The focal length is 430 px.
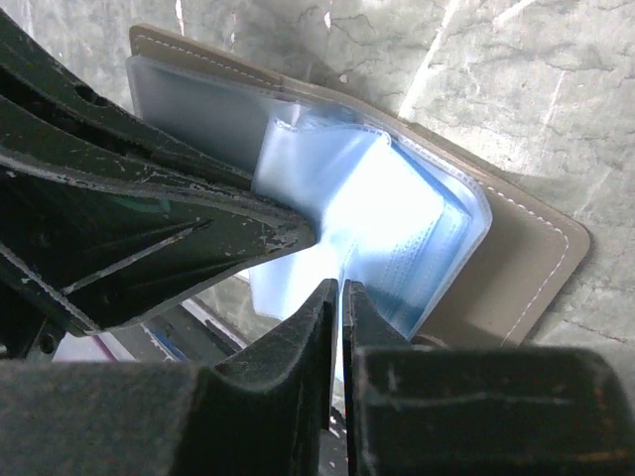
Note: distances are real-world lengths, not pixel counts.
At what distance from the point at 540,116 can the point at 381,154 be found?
4.6 cm

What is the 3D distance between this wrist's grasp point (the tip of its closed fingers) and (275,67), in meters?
0.082

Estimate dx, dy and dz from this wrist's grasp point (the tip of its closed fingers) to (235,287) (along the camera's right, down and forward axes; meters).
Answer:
(-0.051, 0.008, 0.082)

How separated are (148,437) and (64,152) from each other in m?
0.107

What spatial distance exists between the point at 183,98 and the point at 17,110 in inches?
1.77

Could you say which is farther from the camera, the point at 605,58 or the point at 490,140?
the point at 490,140

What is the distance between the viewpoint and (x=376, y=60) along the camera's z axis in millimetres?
124

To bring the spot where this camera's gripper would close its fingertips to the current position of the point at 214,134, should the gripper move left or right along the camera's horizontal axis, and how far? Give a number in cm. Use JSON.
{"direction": "left", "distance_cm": 4.3}

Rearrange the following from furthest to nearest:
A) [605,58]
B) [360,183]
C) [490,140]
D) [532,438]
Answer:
[360,183] > [490,140] > [605,58] > [532,438]

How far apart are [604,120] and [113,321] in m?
0.160

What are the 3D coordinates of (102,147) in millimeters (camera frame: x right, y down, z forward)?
(-62, -26, 131)

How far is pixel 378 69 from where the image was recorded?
0.408ft

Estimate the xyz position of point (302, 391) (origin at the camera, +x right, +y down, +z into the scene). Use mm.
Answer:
(-2, 24, 67)

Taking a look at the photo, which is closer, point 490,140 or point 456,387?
point 456,387

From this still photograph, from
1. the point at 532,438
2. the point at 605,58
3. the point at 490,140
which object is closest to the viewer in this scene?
the point at 532,438

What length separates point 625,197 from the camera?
89 mm

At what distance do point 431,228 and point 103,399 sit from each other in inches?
3.99

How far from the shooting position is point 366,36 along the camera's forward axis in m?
0.123

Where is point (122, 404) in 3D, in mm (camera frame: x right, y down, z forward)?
(-14, 12, 33)

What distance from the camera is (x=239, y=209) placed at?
0.138 m

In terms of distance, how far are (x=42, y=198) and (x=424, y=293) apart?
0.116m

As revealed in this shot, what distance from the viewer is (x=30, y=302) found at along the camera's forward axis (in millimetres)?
145

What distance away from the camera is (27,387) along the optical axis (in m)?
0.035

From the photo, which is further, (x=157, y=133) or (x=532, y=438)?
(x=157, y=133)

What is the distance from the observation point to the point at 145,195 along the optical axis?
126 millimetres

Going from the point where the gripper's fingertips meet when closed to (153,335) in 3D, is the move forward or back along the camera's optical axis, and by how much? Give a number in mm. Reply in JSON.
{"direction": "forward", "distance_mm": 187}

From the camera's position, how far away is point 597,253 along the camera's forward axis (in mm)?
97
